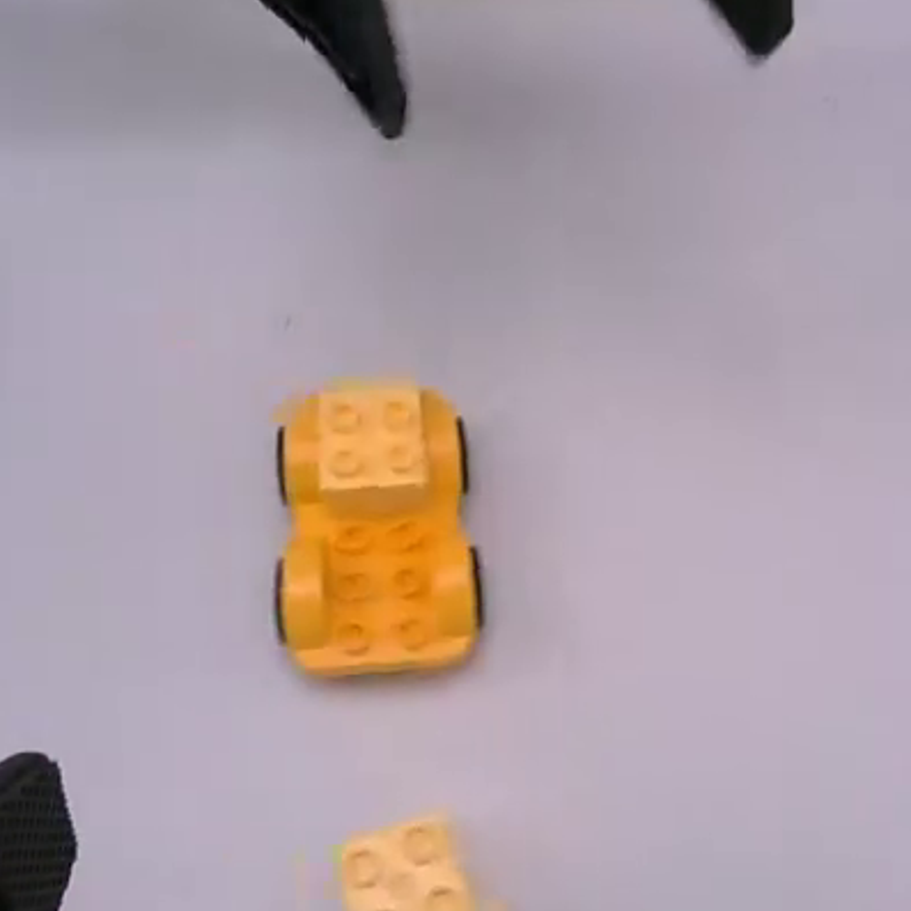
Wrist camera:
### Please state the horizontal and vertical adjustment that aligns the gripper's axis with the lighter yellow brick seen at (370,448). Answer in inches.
left: 1.5 in / down: 1.6 in

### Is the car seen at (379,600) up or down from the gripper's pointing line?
down

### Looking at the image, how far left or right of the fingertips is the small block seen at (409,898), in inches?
left: 0.9 in

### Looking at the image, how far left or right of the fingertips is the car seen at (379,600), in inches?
left: 1.4 in

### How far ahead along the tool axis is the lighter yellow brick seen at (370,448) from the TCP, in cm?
approx. 17.6 cm

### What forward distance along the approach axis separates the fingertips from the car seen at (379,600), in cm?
approx. 15.3 cm

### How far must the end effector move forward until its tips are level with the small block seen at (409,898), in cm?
approx. 8.8 cm

